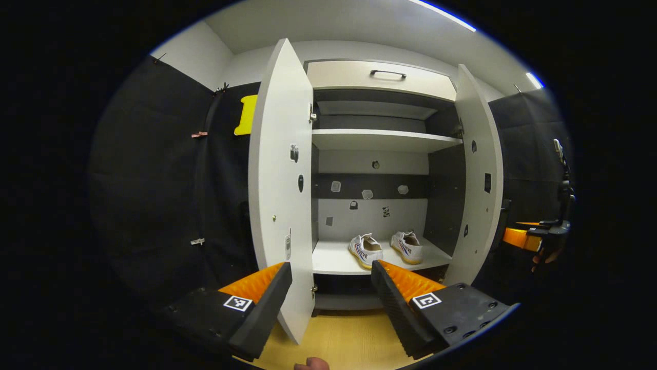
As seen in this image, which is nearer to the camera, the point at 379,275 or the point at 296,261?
the point at 379,275

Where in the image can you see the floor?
[349, 339]

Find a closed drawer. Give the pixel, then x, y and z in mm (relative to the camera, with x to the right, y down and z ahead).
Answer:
[382, 74], at (166, -391, 370)

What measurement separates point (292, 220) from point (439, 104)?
1.992 ft

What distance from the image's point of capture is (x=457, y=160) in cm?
40.1

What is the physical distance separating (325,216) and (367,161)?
0.321 metres

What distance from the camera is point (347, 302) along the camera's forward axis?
0.451 metres

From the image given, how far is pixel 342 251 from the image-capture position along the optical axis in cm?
57.0

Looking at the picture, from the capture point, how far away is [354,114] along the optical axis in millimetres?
643

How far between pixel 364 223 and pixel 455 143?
516mm

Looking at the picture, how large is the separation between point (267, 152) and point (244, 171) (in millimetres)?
728

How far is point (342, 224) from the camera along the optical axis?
700 mm

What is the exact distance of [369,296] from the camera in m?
0.475

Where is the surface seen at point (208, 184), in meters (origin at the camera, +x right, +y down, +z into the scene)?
(-0.700, -0.016, 0.770)

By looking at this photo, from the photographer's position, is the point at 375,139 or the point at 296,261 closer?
the point at 296,261

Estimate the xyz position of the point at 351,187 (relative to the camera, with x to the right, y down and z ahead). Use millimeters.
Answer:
(97, 3, 686)

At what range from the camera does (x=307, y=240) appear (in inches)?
14.89

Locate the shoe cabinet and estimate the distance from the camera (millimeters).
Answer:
[380,138], 452 millimeters

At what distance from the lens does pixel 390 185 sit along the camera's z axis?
667 millimetres
